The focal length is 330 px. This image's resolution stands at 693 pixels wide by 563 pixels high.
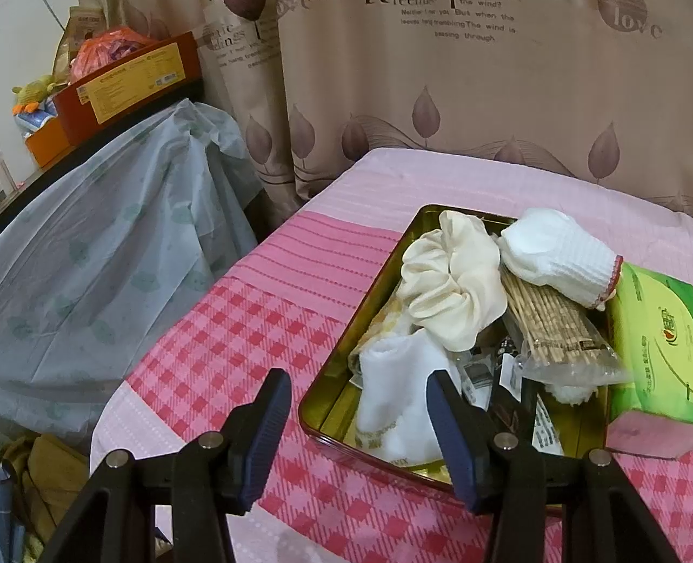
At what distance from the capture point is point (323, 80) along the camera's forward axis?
446 millimetres

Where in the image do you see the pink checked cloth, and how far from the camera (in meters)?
[234,340], 0.285 meters

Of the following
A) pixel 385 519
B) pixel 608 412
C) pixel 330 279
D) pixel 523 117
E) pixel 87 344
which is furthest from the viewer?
pixel 87 344

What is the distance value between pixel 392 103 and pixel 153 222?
53.0 centimetres

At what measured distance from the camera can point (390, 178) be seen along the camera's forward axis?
1.499 ft

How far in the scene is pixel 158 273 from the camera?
2.102 feet

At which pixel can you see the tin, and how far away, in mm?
(318, 403), 197 mm

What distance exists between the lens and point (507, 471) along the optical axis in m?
0.062

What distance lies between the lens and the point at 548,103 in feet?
1.126

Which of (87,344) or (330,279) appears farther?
(87,344)

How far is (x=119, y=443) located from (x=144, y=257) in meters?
0.506

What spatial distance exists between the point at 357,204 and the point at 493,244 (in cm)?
25.6

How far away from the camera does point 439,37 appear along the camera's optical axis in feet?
1.154

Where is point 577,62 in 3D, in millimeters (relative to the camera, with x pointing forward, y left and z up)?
(274, -290, 281)

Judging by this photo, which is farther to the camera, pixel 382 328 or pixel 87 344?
pixel 87 344

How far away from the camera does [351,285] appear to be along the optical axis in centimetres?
31.5

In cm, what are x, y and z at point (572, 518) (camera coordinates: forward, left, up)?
(5.0, -5.4, -5.7)

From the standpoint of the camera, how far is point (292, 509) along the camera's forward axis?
0.570 ft

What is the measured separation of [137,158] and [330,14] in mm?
472
